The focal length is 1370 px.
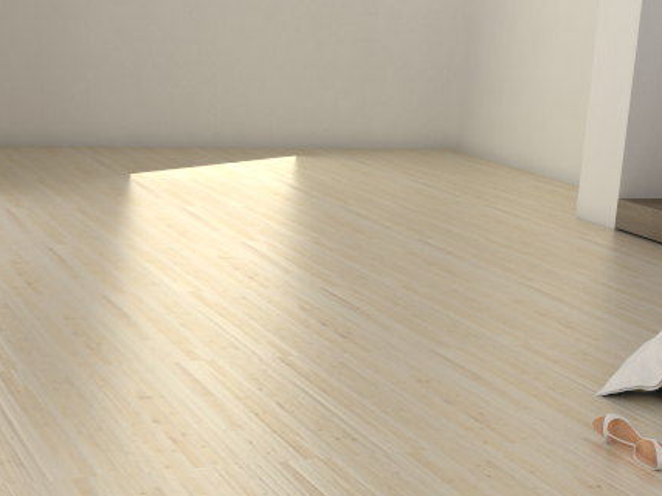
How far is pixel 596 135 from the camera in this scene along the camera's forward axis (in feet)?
24.2

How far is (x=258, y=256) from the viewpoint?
5.93 metres

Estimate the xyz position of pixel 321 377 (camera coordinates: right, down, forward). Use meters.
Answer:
(-0.03, 0.40, 4.21)

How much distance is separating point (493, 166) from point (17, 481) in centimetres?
660

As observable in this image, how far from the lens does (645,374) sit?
424 centimetres

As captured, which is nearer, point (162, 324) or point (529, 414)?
point (529, 414)

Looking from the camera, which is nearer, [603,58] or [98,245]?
[98,245]

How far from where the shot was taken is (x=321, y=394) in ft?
13.2

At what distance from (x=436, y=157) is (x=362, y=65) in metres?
0.84

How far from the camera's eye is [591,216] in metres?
7.42

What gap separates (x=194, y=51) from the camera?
30.4 ft

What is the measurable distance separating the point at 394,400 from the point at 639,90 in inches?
142

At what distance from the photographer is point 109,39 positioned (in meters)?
8.99

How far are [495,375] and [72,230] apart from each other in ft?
8.38

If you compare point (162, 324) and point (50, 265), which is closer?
point (162, 324)

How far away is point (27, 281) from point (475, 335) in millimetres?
1699

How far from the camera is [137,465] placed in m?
3.34

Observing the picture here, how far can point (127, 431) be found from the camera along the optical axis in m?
3.58

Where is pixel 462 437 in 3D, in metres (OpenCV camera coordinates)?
(0.36, 0.52, 3.75)

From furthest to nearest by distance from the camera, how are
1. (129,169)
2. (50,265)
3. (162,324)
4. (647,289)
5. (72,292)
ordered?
(129,169)
(647,289)
(50,265)
(72,292)
(162,324)

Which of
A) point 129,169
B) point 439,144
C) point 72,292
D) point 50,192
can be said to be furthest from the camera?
point 439,144

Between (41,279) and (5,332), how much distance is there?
787mm

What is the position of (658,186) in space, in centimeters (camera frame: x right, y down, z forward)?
(170, -32, 729)
